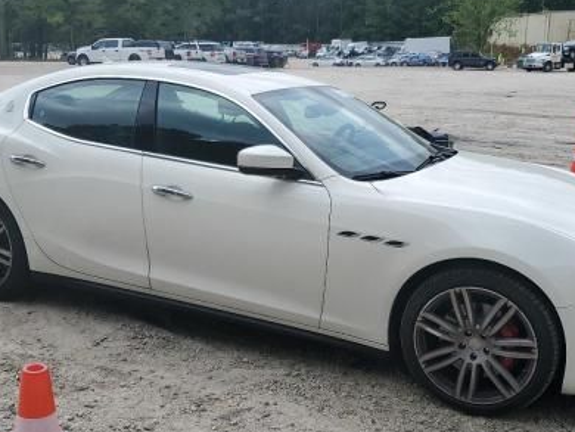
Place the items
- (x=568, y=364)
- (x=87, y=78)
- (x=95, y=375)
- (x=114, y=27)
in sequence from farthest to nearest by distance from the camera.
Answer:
(x=114, y=27) > (x=87, y=78) > (x=95, y=375) > (x=568, y=364)

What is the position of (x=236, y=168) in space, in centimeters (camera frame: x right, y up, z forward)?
(-27, 25, 412)

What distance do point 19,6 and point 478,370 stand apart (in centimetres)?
8243

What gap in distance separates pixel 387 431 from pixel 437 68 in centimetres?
6465

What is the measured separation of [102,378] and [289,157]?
1.50 meters

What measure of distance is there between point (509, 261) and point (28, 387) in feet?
7.19

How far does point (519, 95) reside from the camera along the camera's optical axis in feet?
87.9

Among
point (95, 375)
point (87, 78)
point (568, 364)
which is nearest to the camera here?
point (568, 364)

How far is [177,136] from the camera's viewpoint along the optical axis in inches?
171

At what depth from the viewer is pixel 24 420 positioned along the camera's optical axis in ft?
6.45

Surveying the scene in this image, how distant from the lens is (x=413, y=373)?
371 cm

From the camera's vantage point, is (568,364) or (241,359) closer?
(568,364)

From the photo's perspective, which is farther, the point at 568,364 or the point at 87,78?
the point at 87,78

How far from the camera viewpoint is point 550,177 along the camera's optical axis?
439cm

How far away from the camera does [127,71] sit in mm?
4667

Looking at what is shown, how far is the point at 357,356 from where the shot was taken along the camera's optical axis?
4.31m

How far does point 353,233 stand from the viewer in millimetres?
3732

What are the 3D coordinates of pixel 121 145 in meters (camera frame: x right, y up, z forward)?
(-0.94, 0.40, 4.46)

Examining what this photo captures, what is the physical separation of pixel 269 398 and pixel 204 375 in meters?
0.44

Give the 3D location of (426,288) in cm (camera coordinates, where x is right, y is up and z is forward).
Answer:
(65, -34, 358)

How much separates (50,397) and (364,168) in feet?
7.88

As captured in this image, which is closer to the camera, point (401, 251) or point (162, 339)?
point (401, 251)

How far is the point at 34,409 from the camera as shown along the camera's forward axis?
1967 mm
